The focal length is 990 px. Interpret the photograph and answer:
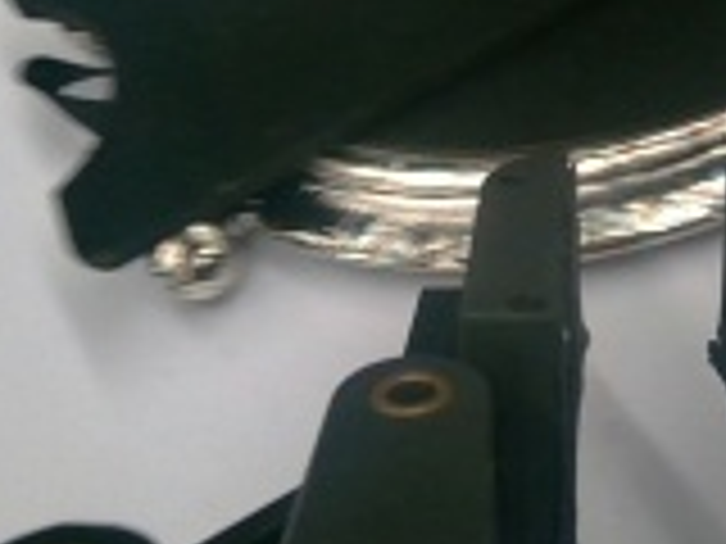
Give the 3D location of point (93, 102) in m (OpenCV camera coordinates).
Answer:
(-0.040, -0.026, 0.158)

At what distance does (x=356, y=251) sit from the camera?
0.15m

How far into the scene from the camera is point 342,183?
151 millimetres

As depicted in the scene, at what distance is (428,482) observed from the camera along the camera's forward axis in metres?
0.06

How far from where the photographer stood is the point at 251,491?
5.49 inches

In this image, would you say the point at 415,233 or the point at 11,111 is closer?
the point at 415,233

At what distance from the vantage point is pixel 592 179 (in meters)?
0.14

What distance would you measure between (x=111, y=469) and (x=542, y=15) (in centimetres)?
9.0

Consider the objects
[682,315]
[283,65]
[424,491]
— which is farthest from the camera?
[283,65]

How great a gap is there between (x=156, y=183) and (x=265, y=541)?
0.09m

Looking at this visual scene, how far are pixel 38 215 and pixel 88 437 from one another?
41 mm

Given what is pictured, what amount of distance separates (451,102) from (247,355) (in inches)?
1.89

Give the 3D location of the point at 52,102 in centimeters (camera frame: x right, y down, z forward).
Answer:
(-4.8, -2.8, 16.7)

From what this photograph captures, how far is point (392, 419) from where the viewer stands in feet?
0.22

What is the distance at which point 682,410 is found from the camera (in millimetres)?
128

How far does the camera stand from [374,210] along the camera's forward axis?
15.0 centimetres

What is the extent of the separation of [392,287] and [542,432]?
0.07 meters

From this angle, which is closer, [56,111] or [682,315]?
[682,315]

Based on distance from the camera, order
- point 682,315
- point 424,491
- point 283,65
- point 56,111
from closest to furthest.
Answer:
point 424,491 < point 682,315 < point 283,65 < point 56,111

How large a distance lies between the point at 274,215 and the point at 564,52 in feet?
0.17

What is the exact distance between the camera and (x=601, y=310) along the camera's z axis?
138 millimetres

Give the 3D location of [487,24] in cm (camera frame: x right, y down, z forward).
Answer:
(2.0, -3.9, 15.2)
